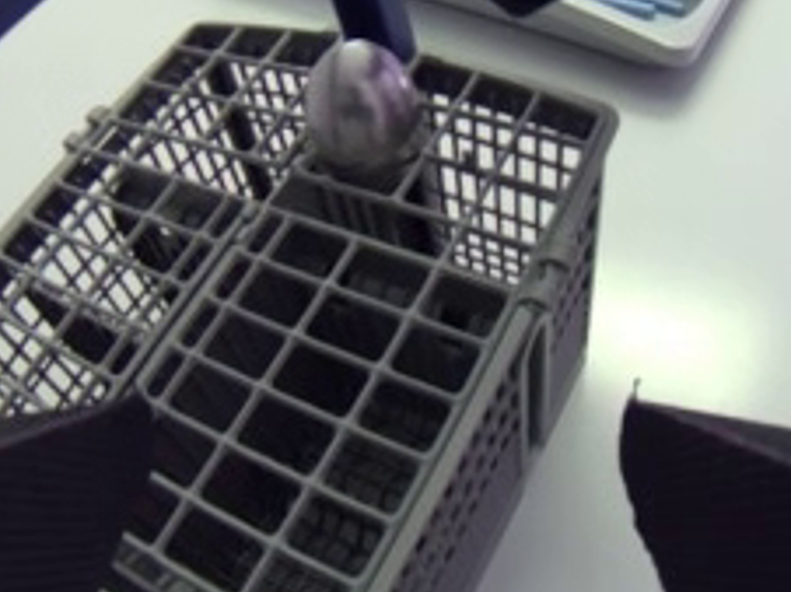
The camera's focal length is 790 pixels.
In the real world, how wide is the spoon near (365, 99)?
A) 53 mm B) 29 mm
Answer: B) 29 mm
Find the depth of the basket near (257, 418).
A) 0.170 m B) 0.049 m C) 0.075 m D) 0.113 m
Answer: A) 0.170 m
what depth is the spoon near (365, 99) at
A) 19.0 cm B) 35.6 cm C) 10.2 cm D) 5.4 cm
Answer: A) 19.0 cm
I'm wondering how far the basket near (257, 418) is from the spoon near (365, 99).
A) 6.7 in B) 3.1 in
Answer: B) 3.1 in
